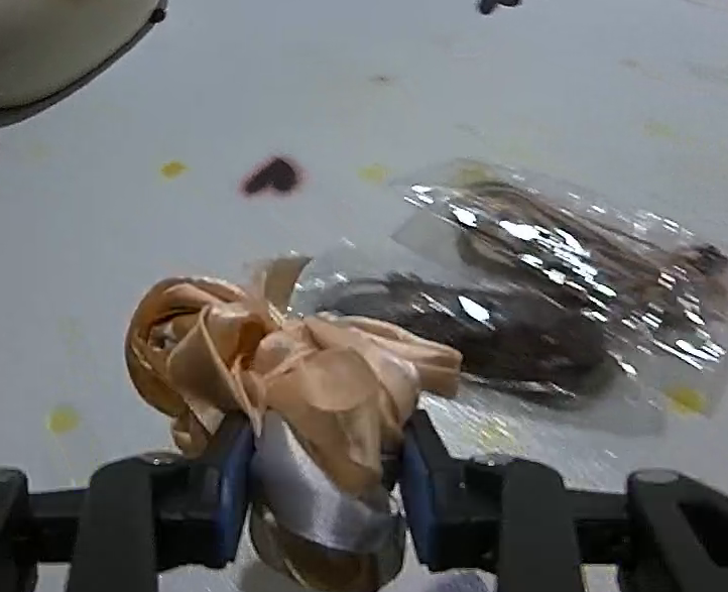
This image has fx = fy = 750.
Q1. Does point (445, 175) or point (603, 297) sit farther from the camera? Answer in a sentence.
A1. Given point (445, 175) and point (603, 297), the farther one from the lens is point (445, 175).

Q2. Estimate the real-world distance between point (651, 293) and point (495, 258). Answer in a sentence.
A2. distance from point (651, 293) to point (495, 258) is roughly 2.7 inches

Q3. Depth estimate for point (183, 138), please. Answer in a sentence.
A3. From the viewpoint of this photo, point (183, 138) is 16.3 inches away.

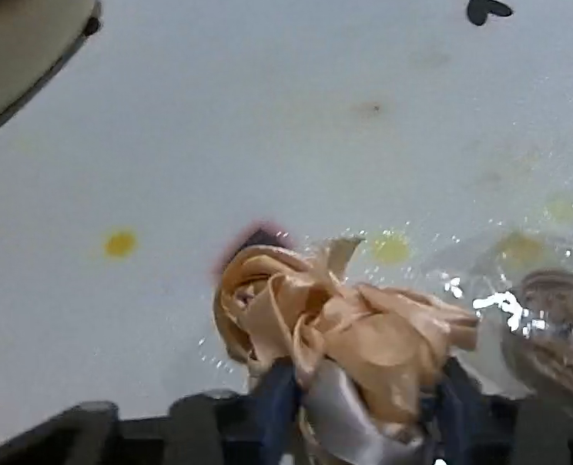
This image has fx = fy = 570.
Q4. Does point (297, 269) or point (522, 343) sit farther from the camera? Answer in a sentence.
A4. Given point (297, 269) and point (522, 343), the farther one from the lens is point (522, 343).

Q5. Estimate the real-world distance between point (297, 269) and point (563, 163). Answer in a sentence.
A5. distance from point (297, 269) to point (563, 163) is roughly 5.5 inches

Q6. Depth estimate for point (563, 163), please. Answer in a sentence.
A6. From the viewpoint of this photo, point (563, 163) is 8.8 inches away.

